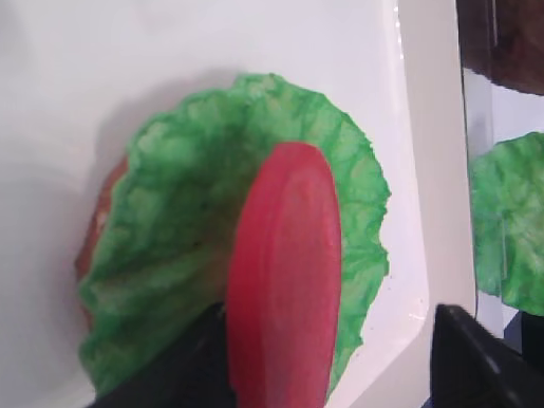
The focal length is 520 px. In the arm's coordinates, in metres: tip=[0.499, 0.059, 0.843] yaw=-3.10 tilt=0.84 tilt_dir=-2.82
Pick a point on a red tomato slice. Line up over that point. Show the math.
Red tomato slice: pixel (284, 281)
Going straight down, the gripper lands at: (310, 314)
Error right in the picture ≈ -0.012 m
Error up in the picture ≈ 0.013 m
Picture right, in the arm's axes = (cos(yaw), sin(yaw)) = (cos(-3.10), sin(-3.10)) = (-0.999, -0.042)
Picture up, in the arm's axes = (-sin(yaw), cos(yaw)) = (0.042, -0.999)
Move = error right × picture right + error up × picture up = -0.012 × (-0.999, -0.042) + 0.013 × (0.042, -0.999) = (0.013, -0.012) m
Target = tip + move = (0.499, 0.059) + (0.013, -0.012) = (0.512, 0.047) m
Length of the move = √(0.013² + (-0.012)²) = 0.018 m
Already lined up (within 0.02 m)? 0.018 < 0.02, so yes
